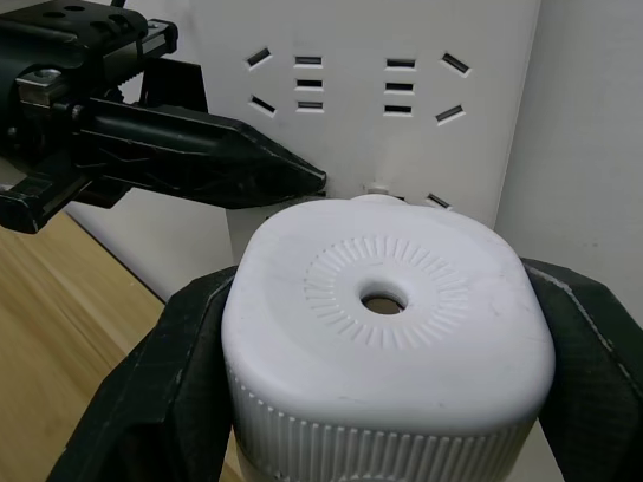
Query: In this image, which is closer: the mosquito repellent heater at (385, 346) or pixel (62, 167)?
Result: mosquito repellent heater at (385, 346)
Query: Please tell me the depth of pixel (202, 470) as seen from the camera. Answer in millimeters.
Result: 68
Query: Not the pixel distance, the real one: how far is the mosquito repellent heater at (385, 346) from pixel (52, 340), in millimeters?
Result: 410
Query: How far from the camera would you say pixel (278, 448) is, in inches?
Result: 2.7
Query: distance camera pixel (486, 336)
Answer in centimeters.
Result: 7.3
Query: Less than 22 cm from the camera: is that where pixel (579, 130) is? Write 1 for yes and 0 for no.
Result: 1
